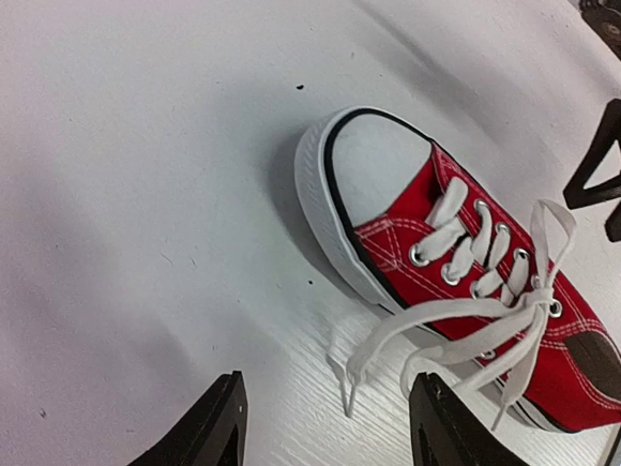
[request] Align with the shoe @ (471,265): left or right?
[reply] Easy: right.
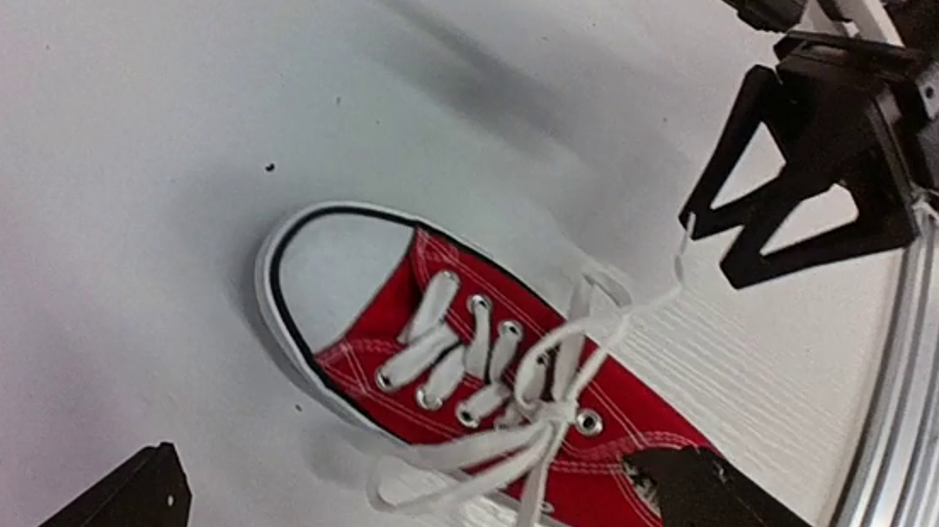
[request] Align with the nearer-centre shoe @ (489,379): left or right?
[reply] Easy: right.
